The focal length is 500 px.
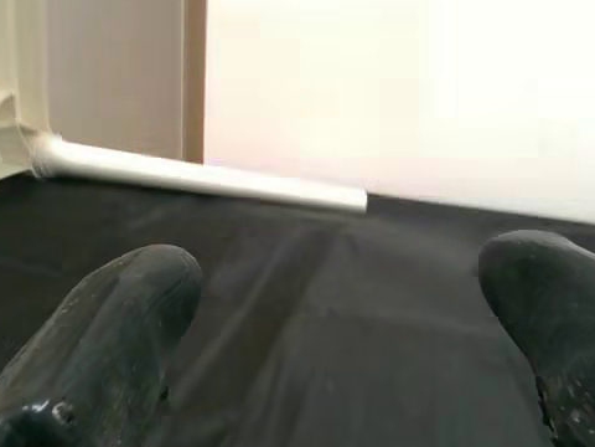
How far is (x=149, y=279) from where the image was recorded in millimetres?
82

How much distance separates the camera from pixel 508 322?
9.1 cm

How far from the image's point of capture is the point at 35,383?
58 mm

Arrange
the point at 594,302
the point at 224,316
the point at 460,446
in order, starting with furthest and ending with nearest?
the point at 224,316, the point at 460,446, the point at 594,302

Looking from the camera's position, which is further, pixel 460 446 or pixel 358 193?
pixel 358 193

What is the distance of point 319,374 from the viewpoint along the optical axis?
0.260 meters

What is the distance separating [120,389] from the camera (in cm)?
6.8

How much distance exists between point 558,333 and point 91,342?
66 mm

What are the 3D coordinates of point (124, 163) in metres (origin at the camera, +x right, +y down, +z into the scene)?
(-0.179, -0.063, 0.521)

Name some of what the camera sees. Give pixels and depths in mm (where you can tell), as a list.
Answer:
- white wall [461, 81]
- cloth [337, 329]: 305 mm

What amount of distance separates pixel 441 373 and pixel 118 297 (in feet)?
0.773

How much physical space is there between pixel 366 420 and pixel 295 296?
122 mm

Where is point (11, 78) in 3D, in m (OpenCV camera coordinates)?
(-0.275, -0.139, 0.481)

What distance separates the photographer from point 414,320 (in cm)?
32.7

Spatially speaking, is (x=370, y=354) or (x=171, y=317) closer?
(x=171, y=317)

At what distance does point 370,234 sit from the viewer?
477 millimetres

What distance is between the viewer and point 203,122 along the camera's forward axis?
0.588m

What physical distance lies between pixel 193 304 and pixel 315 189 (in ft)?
1.511
